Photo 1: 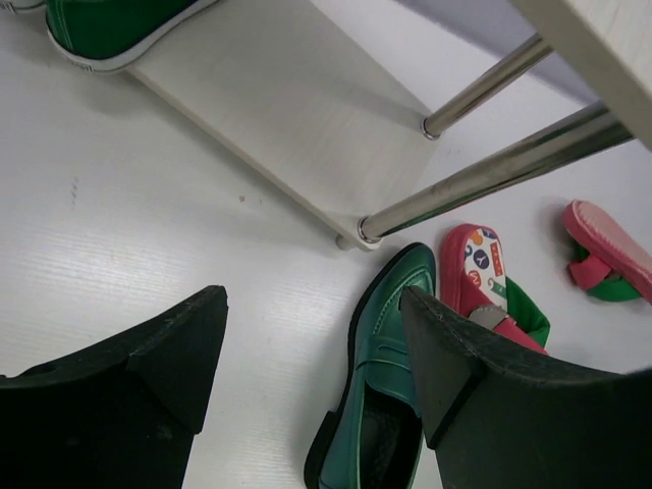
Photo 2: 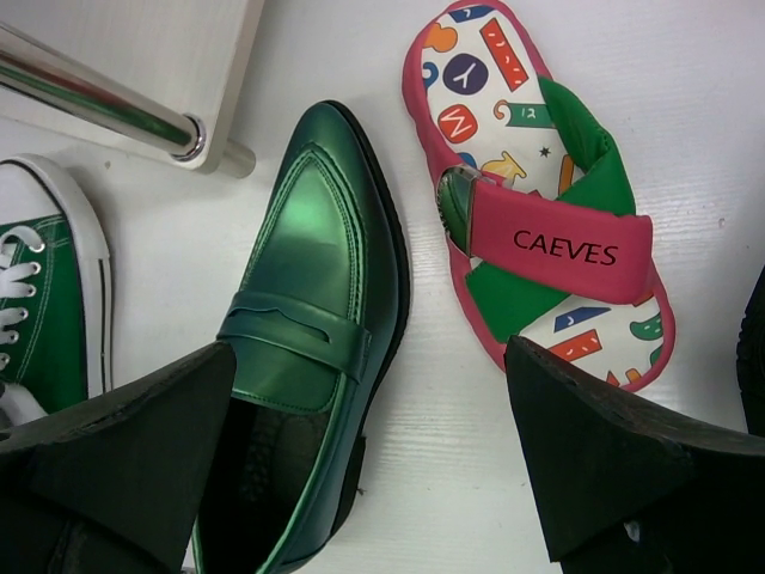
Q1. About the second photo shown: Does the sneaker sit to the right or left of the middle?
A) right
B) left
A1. B

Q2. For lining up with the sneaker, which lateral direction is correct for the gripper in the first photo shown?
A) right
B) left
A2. B

